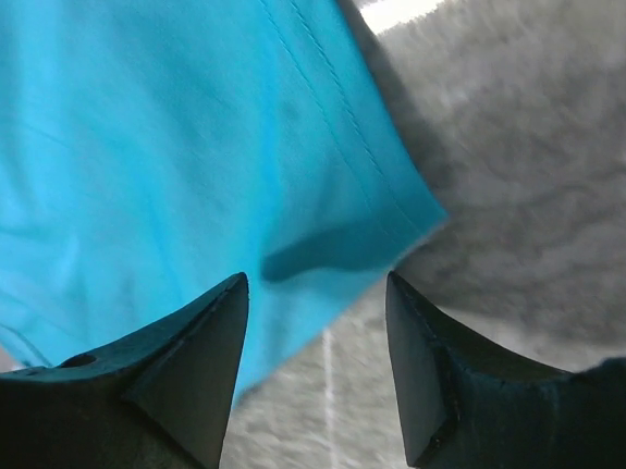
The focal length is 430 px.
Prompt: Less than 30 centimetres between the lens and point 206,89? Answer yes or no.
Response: Yes.

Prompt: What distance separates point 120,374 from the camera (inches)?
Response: 2.6 inches.

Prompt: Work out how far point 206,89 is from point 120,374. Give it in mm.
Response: 107 millimetres.

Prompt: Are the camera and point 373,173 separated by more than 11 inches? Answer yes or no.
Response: No.

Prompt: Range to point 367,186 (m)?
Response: 0.132 metres.

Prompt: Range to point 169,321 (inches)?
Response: 4.0 inches.

